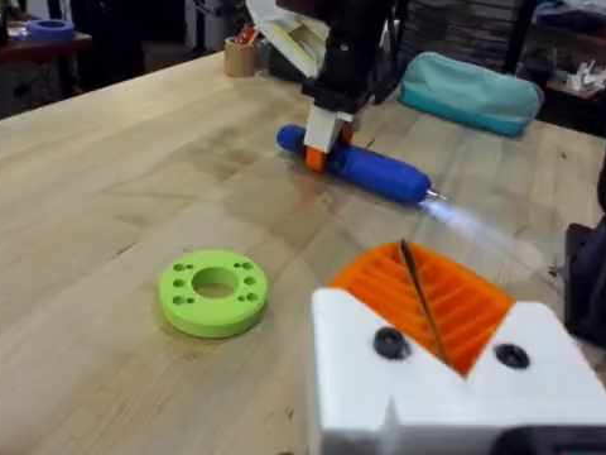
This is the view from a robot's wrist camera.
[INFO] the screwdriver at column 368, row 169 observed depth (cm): 55.7
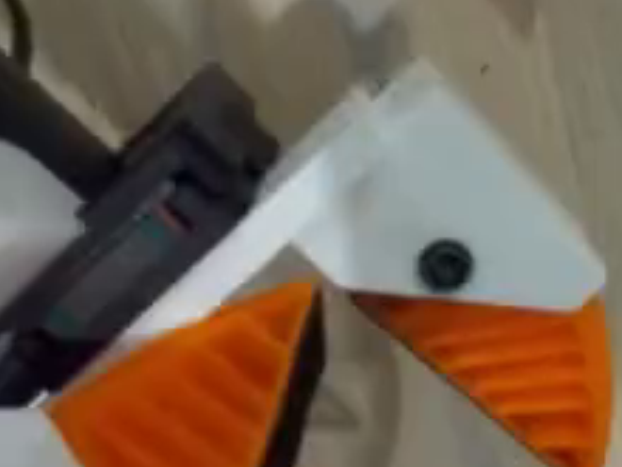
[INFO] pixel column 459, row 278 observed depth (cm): 19.9
